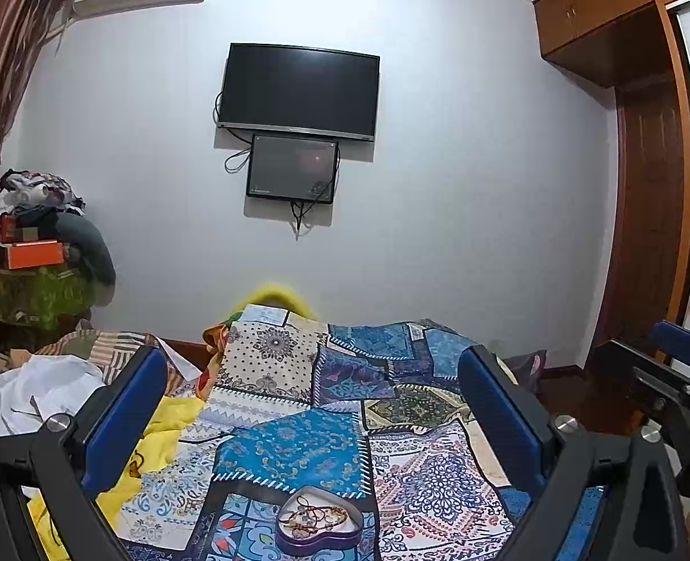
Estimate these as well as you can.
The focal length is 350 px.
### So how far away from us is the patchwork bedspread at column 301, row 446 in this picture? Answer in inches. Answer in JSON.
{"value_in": 19.6}

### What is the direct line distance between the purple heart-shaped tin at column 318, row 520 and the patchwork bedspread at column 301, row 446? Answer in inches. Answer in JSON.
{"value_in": 6.5}

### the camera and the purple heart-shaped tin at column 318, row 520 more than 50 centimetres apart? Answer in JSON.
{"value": false}

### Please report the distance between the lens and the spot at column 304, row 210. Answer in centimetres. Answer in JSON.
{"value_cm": 162.4}

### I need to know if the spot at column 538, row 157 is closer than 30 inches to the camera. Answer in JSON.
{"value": false}

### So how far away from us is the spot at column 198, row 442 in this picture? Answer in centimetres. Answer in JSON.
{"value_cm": 52.4}

